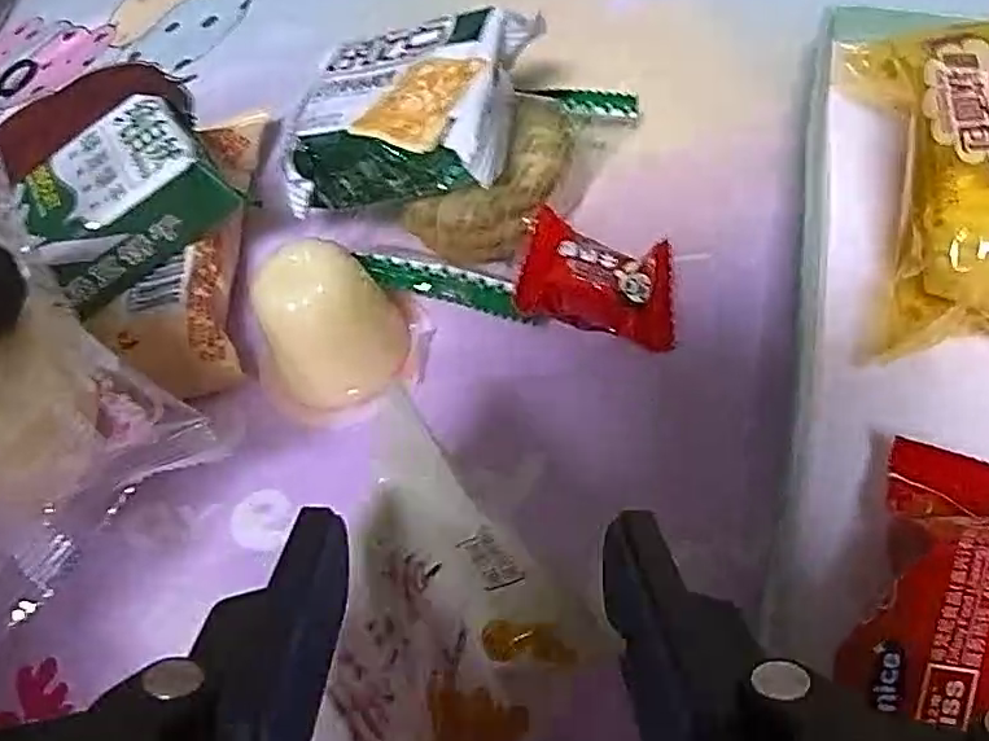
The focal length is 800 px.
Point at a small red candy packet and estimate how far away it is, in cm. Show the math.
Position in the image: (570, 279)
Opposite edges: (524, 257), (672, 298)
Size in pixels = sqrt((672 - 524)**2 + (298 - 257)**2) = 154 px
Real size ~ 3.7 cm
Distance = focal length * real size / size in pixels = 800 * 3.7 / 154 = 19.2 cm
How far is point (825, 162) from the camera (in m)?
0.189
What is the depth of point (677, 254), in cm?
20.3
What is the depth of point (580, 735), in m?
0.144
